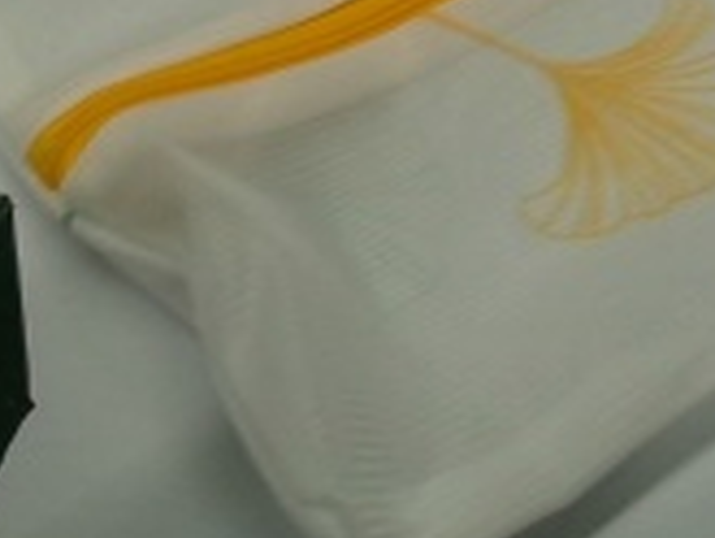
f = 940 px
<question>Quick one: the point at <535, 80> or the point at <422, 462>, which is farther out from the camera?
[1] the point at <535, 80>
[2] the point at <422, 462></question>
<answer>1</answer>
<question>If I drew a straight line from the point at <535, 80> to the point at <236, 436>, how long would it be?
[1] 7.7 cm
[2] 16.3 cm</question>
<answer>1</answer>
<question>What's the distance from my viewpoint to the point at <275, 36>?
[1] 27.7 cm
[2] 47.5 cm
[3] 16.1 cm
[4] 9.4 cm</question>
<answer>3</answer>
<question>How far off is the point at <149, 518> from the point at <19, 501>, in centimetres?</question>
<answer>1.8 cm</answer>
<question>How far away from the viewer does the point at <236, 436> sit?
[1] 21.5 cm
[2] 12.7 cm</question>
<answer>2</answer>
